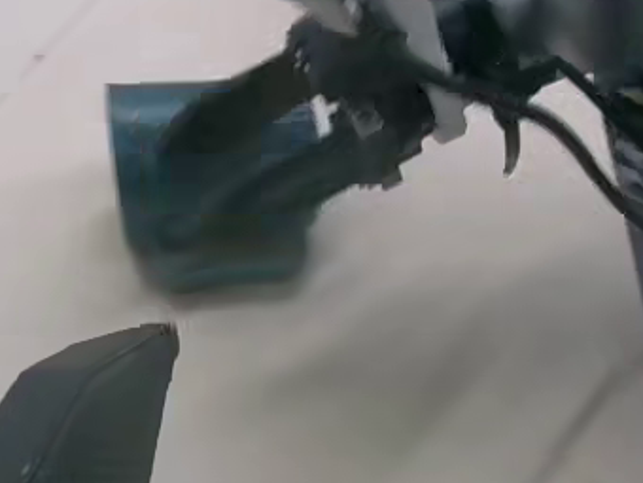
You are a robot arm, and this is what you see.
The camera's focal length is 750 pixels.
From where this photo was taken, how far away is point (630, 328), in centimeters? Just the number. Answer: 33.8
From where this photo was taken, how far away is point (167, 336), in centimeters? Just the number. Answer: 9.9
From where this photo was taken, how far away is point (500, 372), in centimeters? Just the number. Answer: 31.6
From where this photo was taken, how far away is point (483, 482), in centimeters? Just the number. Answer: 27.4
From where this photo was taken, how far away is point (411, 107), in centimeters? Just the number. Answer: 28.2
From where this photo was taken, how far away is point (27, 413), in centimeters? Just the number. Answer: 7.1
